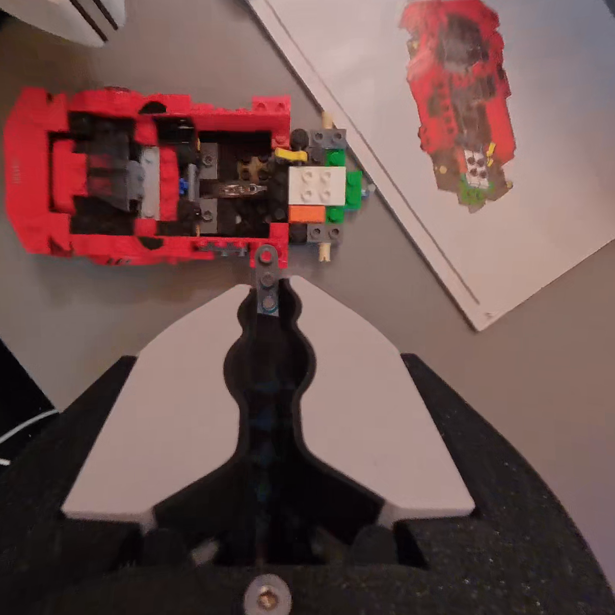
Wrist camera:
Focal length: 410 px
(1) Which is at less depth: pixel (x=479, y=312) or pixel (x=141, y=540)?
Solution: pixel (x=141, y=540)
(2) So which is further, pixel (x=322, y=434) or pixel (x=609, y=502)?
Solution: pixel (x=609, y=502)
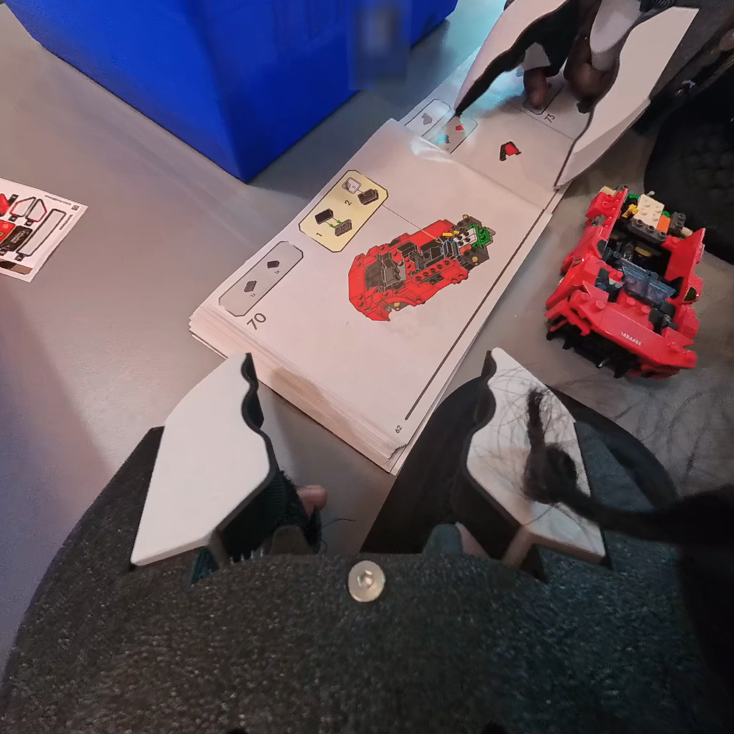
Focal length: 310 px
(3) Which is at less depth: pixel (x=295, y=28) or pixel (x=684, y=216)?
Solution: pixel (x=295, y=28)
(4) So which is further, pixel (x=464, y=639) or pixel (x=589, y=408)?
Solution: pixel (x=589, y=408)
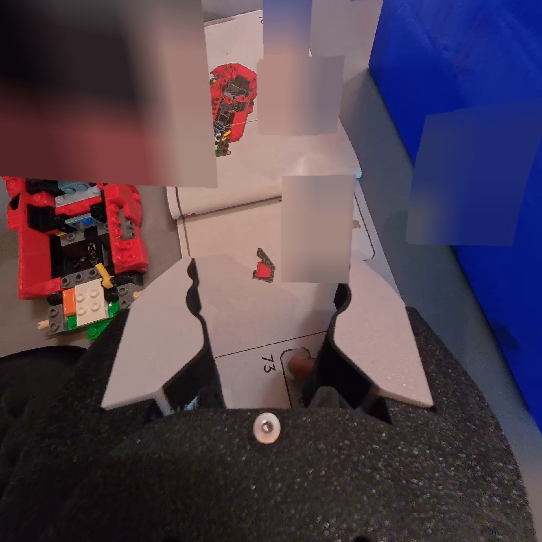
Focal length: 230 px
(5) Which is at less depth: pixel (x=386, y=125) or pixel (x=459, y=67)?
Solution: pixel (x=459, y=67)
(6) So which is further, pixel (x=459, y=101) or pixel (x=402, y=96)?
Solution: pixel (x=402, y=96)
